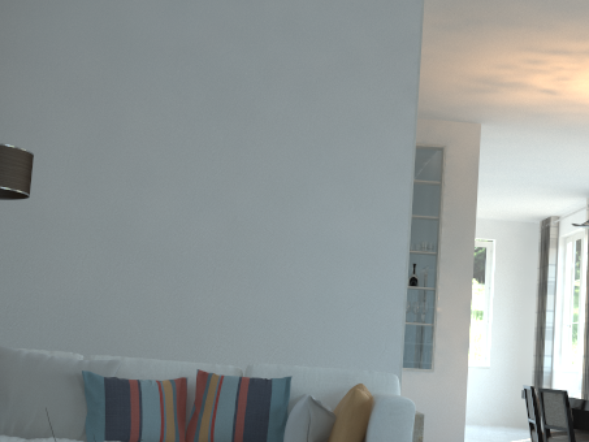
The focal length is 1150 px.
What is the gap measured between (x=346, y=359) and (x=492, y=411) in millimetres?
12149

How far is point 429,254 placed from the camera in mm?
10912

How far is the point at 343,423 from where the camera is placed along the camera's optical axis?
4.74 m

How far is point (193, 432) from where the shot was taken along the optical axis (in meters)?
5.01

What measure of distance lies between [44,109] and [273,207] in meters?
1.35

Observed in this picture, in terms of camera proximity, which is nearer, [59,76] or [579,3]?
[59,76]

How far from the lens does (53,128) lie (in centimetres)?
636

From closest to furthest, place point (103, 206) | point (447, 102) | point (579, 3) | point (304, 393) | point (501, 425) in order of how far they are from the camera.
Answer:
point (304, 393) → point (103, 206) → point (579, 3) → point (447, 102) → point (501, 425)

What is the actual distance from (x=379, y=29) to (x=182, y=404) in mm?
2517

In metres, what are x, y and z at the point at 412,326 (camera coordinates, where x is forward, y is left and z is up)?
(10.83, -1.12, -1.00)

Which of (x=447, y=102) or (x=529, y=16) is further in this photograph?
(x=447, y=102)

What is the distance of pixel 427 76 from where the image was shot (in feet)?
30.8

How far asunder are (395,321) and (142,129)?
5.70ft

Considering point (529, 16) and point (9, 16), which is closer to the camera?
point (9, 16)

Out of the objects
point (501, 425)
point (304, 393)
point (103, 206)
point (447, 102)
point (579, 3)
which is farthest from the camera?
point (501, 425)

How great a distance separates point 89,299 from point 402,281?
5.55 feet

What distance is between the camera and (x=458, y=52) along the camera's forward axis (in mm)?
8602

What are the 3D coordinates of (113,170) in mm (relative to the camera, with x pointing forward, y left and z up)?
(6337, 978, 272)

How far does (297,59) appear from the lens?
21.1 feet

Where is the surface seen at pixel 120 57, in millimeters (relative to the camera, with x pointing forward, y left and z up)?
(6411, 953, 896)

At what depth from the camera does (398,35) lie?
21.2ft

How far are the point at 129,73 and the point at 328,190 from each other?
127 cm

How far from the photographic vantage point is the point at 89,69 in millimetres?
6401
